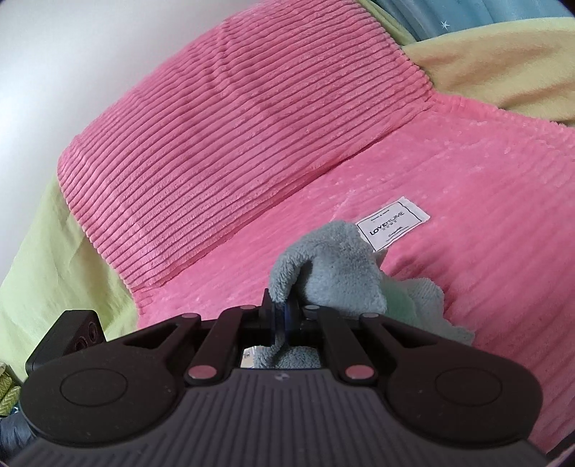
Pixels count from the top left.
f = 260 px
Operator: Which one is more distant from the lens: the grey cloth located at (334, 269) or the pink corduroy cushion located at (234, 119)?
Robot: pink corduroy cushion
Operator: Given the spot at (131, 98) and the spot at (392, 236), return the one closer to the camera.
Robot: spot at (392, 236)
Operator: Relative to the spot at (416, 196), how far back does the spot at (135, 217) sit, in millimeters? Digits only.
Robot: 212
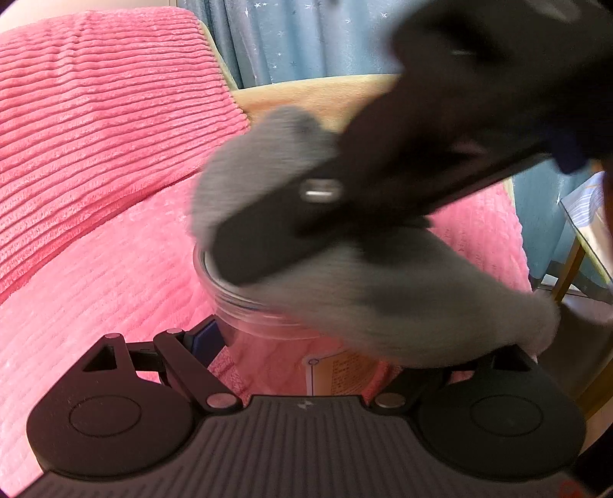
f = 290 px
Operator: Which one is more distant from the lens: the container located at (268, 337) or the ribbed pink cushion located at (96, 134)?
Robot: ribbed pink cushion
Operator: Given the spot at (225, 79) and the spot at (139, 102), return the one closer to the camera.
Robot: spot at (139, 102)
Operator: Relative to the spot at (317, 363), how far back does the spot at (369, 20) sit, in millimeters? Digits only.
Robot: 419
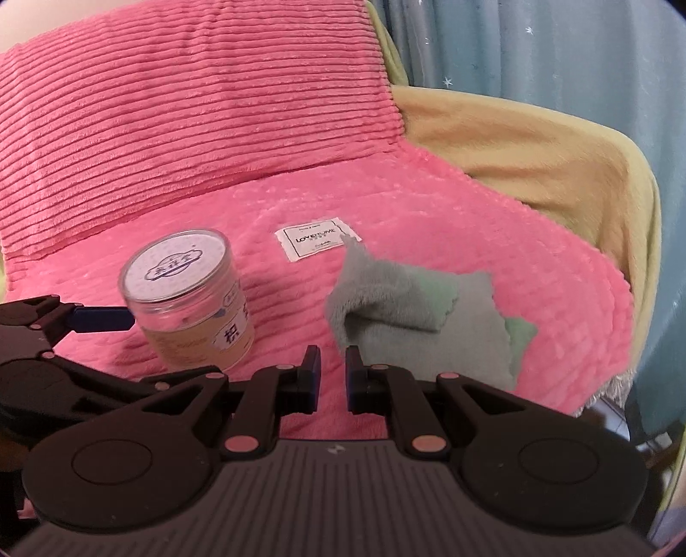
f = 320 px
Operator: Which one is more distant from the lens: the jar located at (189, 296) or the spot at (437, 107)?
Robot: spot at (437, 107)
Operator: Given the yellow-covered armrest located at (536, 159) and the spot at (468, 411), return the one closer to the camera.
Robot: spot at (468, 411)
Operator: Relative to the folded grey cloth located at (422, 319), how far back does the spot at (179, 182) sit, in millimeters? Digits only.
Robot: 263
